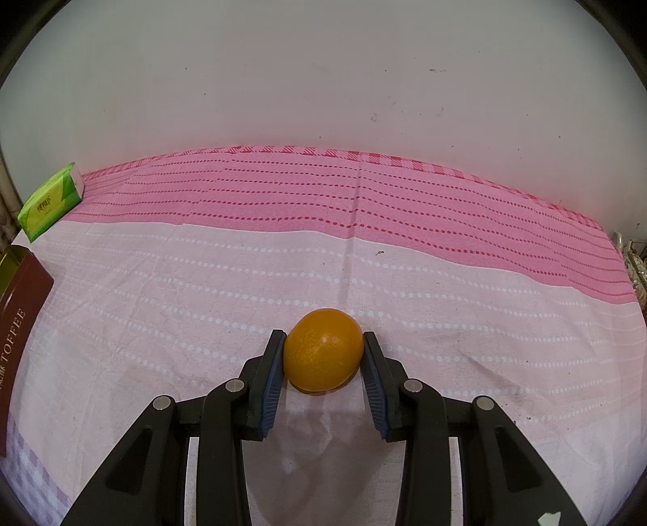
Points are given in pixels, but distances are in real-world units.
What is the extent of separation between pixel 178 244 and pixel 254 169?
0.118 metres

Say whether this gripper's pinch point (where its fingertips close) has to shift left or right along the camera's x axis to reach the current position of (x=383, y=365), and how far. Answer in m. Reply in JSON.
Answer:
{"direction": "right", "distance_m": 0.023}

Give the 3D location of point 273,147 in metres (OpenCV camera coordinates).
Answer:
(-0.058, -0.153, 0.271)

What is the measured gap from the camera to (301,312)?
139mm

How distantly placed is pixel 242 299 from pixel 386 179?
17.9cm

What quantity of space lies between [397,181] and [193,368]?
0.234 meters

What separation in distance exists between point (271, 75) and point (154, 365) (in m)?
0.295

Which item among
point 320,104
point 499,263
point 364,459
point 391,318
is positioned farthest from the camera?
point 320,104

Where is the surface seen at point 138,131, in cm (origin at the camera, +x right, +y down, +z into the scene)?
(-28.7, -22.5, 26.3)

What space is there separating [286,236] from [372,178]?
11.4cm

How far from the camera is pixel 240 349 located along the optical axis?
0.405 feet

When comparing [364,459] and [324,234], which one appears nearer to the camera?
[364,459]

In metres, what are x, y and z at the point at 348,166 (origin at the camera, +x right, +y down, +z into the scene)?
(0.029, -0.113, 0.245)

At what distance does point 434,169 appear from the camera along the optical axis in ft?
0.817

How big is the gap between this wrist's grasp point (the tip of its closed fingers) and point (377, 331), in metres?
0.030

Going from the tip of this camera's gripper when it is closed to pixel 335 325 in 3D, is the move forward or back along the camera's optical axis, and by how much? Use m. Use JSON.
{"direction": "back", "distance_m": 0.026}

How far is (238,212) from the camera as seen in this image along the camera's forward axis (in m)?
0.197

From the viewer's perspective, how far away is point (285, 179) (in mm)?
230

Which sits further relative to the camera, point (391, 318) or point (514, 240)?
point (514, 240)

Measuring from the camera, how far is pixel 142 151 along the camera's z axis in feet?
0.955

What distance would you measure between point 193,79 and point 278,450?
375mm

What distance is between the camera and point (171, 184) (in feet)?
0.774

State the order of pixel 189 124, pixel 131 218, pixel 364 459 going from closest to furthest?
pixel 364 459, pixel 131 218, pixel 189 124

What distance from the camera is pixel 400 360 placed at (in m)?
0.120

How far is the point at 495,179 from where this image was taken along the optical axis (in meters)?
0.252

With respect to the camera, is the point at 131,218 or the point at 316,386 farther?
the point at 131,218

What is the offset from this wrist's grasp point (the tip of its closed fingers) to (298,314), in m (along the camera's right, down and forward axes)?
(-0.014, -0.014, 0.008)
